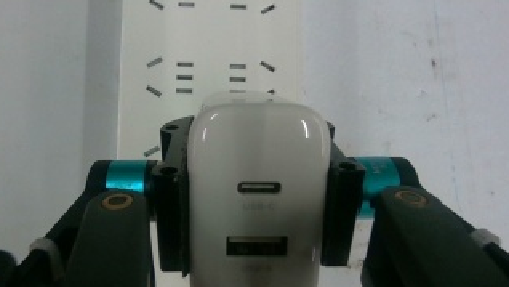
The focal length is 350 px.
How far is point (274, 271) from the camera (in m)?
0.091
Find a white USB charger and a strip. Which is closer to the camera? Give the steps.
White USB charger: at (255, 214), depth ≈ 8.7 cm
Strip: at (210, 45), depth ≈ 16.6 cm
Depths: 8.7 < 16.6
Closer to the camera: white USB charger
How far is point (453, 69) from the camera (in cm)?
20.4
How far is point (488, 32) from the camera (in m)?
0.207
